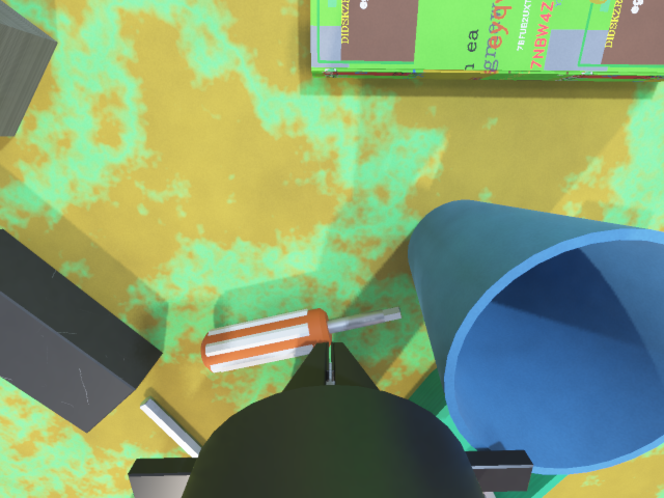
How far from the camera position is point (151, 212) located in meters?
0.192

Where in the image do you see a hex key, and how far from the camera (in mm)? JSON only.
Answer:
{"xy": [170, 426], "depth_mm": 233}

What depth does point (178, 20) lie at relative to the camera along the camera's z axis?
16.2 cm

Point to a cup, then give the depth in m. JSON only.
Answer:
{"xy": [545, 332], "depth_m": 0.159}

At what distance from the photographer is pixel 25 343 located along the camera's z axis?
178 millimetres

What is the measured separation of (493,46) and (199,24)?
135 mm

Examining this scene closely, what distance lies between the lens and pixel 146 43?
16.5cm

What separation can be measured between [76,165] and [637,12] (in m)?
0.276

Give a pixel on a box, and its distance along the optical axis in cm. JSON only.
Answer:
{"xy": [64, 341], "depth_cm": 17.8}

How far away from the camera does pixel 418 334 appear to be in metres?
0.220

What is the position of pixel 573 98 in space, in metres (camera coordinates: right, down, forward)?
(0.124, -0.078, 0.175)

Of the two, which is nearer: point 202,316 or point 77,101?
point 77,101

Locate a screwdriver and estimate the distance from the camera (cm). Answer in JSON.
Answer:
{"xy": [279, 336], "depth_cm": 19.1}

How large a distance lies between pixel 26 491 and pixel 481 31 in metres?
0.425

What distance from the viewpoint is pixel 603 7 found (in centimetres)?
14.4

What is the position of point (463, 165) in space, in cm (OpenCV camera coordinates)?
(7.2, -4.6, 18.5)

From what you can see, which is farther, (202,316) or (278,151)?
(202,316)

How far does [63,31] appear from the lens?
0.533ft

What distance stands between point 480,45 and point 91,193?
20.9cm

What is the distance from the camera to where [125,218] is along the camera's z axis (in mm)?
193
